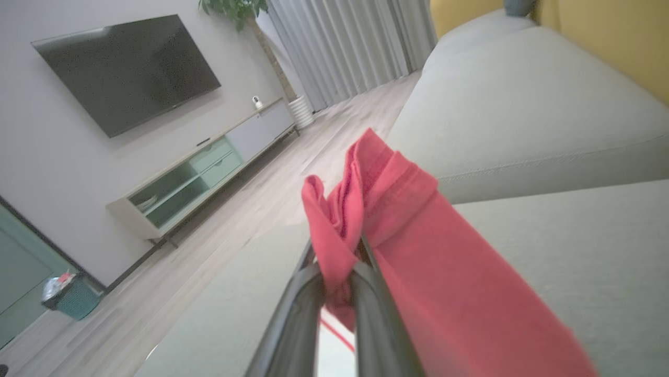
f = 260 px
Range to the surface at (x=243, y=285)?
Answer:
1.4ft.
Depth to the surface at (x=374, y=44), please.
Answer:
10.7ft.
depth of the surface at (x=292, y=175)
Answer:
6.8ft.
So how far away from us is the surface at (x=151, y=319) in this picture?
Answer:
4.2ft.
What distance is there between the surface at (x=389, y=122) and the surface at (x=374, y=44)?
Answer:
6.1ft.
